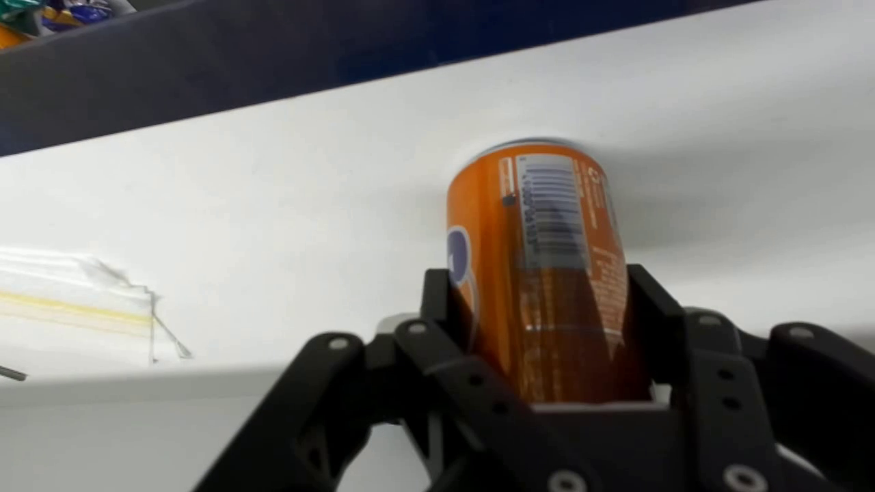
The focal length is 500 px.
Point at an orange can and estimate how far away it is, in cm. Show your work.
Pixel: (541, 212)
Edge pixels: (459, 295), (624, 261)
Size in pixels = sqrt((624 - 459)^2 + (295 - 261)^2) = 168 px
True size: about 4.9 cm
Depth = focal length * true size / size in pixels = 500 * 4.9 / 168 = 14.6 cm
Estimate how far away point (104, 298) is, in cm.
27.7
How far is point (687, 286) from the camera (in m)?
0.252
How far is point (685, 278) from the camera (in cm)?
24.4
